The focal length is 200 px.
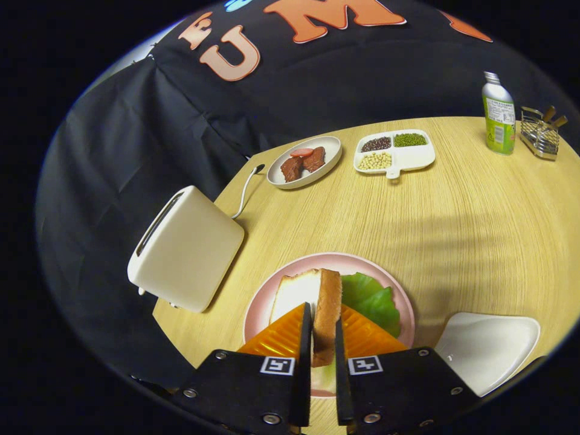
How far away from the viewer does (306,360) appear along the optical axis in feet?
0.23

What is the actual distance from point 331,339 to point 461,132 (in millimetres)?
482

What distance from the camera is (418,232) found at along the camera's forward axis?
0.21m

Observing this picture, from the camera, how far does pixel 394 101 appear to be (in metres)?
0.44

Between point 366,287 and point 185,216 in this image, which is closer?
point 366,287

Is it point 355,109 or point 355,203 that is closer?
point 355,203

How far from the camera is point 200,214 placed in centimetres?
31.5

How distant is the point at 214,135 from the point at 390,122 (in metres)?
0.90

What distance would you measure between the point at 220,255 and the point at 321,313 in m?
0.27

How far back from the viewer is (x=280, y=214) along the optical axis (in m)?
0.40

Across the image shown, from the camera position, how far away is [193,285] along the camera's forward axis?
0.29m

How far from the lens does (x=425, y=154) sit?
0.886 feet

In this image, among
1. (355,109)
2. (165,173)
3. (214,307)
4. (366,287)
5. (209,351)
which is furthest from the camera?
(165,173)

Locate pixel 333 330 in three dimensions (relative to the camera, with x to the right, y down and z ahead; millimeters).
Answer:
(24, 80, 102)

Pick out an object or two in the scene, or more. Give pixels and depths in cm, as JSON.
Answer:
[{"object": "pink plate", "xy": [399, 296], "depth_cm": 15.0}, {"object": "divided bean tray", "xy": [394, 151], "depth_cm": 31.9}, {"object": "greens", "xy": [374, 300], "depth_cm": 16.0}, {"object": "white toaster", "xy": [188, 248], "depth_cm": 29.3}, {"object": "meat dish", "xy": [309, 162], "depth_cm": 45.2}, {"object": "held bread slice", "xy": [327, 314], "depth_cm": 11.2}]

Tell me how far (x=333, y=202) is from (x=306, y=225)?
0.219 feet

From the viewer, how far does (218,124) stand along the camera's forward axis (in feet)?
3.07

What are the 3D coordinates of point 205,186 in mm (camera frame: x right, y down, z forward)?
(-498, -203, 1071)
